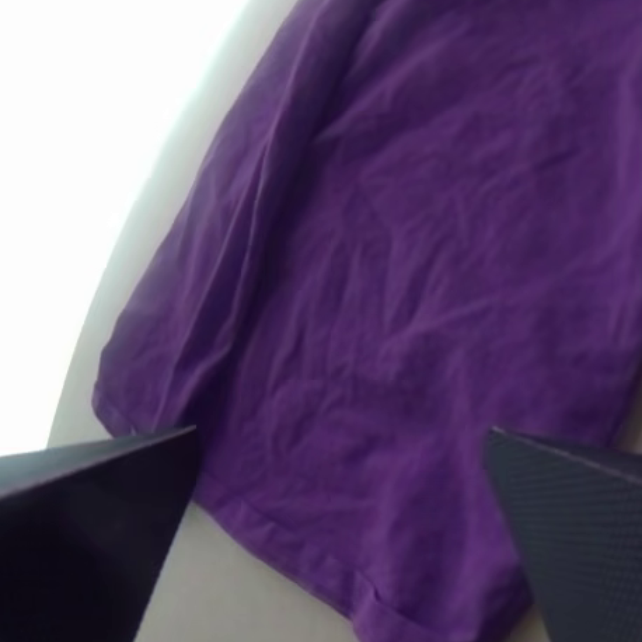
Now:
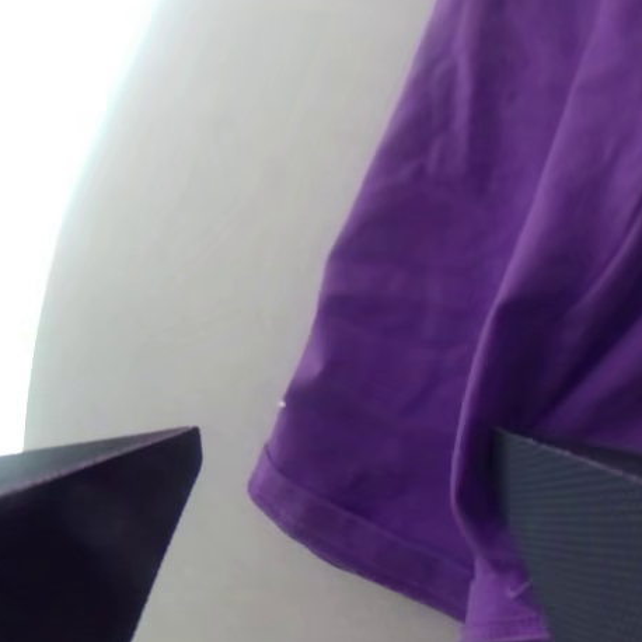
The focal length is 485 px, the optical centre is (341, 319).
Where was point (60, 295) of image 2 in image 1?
[80, 371]
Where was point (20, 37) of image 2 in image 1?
[75, 154]
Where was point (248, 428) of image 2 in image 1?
hidden
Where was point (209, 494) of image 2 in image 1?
hidden
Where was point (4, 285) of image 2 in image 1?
[49, 348]
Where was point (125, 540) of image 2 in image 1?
on the gripper
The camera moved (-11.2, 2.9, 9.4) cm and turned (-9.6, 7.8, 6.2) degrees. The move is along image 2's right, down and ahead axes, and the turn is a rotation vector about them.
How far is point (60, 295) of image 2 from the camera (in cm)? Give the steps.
In image 1: (80, 371)
Lens distortion: too large to triangulate
Depth by eye ≈ 28.9 cm
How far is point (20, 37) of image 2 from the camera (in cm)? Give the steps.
In image 1: (75, 154)
Lens distortion: too large to triangulate
Depth by eye ≈ 33.3 cm
